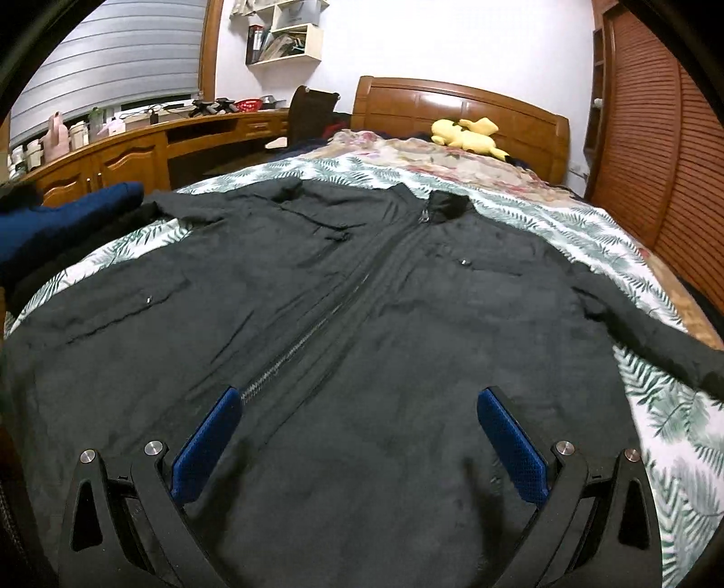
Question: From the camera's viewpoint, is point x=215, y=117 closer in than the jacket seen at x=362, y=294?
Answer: no

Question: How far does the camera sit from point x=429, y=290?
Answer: 30 centimetres

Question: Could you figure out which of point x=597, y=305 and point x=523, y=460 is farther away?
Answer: point x=597, y=305

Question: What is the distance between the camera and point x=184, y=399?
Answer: 16 centimetres

